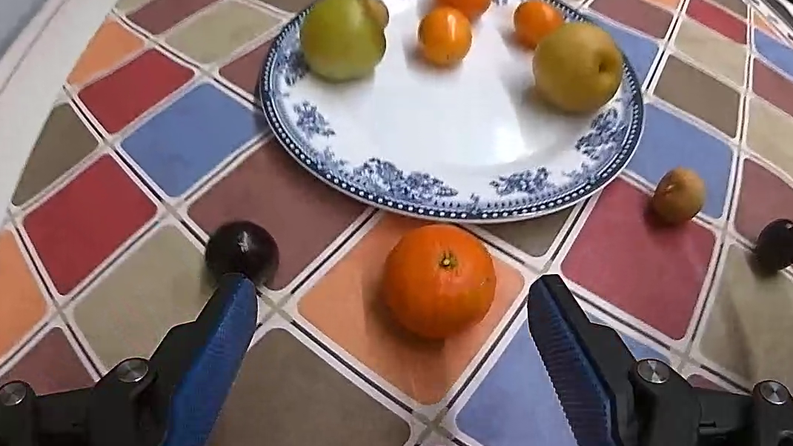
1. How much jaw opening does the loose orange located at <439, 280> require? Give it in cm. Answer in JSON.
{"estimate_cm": 4.0}
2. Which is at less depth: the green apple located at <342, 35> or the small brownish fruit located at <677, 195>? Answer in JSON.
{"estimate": "small brownish fruit"}
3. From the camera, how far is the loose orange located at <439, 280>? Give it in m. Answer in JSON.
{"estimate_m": 0.145}
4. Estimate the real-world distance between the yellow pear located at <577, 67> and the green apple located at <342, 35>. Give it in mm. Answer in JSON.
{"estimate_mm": 120}
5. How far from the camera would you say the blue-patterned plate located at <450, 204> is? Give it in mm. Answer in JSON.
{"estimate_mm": 187}
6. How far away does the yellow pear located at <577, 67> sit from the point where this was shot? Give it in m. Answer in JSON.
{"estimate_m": 0.209}
